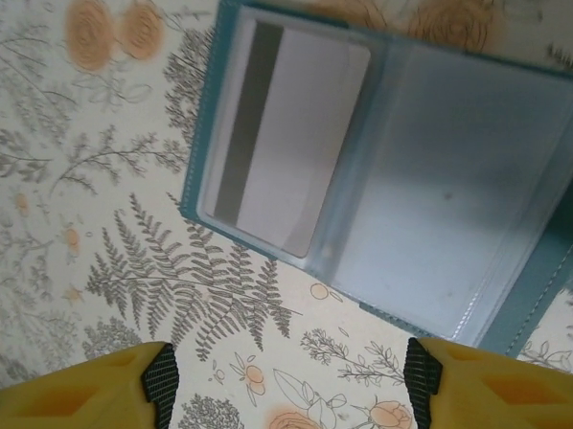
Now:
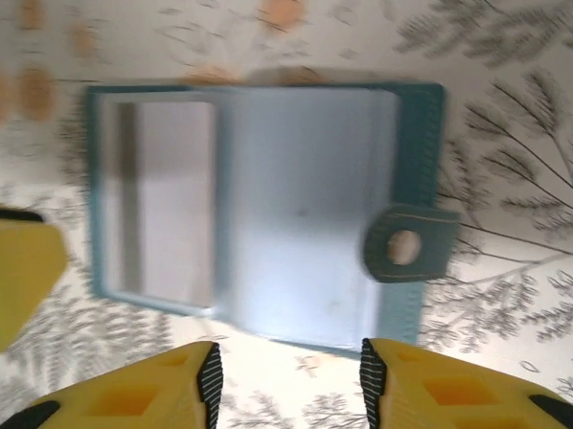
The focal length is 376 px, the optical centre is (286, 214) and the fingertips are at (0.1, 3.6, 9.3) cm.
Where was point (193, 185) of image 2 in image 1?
[319, 132]
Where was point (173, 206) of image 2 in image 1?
[293, 150]
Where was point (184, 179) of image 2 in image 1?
[310, 123]
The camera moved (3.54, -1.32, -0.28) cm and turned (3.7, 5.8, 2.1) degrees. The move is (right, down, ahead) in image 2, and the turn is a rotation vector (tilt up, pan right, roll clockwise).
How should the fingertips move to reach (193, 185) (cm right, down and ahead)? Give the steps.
Same point in image 1: (319, 132)
Lens distortion: small
Without the rotation = (319, 132) rotated by (-3.7, -5.8, -2.1) degrees = (278, 157)
Shift in x = 278 − 193 = 85 px
Pixels from centre = 278 − 286 = -8 px
Depth = (focal length × move right − pixels from centre × move ahead) / shift = (376 × 3.54 − (-8) × (-0.28)) / 85 = (1331.04 − 2.24) / 85 = 1328.8 / 85 = 15.6 cm
Right of the camera = (x − centre x) × depth / focal length = (193 − 286) × 15.6 / 376 = -3.9 cm
Down from the camera = (y − centre y) × depth / focal length = (185 − 214) × 15.6 / 376 = -1.2 cm
Offset = (right, down, depth) − fingertips = (-3.9, -1.2, 15.6) − (0.1, 3.6, 9.3) = (-4.0, -4.8, 6.3) cm
If I closed now, would that point be between the fingertips? no
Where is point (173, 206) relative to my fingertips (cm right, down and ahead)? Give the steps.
Same point in image 1: (293, 150)
Lens distortion: small
Without the rotation = (293, 150) rotated by (-3.7, -5.8, -2.1) degrees = (253, 175)
Shift in x = 253 − 173 = 80 px
Pixels from centre = 253 − 286 = -33 px
Depth = (focal length × move right − pixels from centre × move ahead) / shift = (376 × 3.54 − (-33) × (-0.28)) / 80 = (1331.04 − 9.24) / 80 = 1321.8 / 80 = 16.5 cm
Right of the camera = (x − centre x) × depth / focal length = (173 − 286) × 16.5 / 376 = -5.0 cm
Down from the camera = (y − centre y) × depth / focal length = (206 − 214) × 16.5 / 376 = -0.4 cm
Offset = (right, down, depth) − fingertips = (-5.0, -0.4, 16.5) − (0.1, 3.6, 9.3) = (-5.1, -4.0, 7.2) cm
If I closed now, would that point be between the fingertips? no
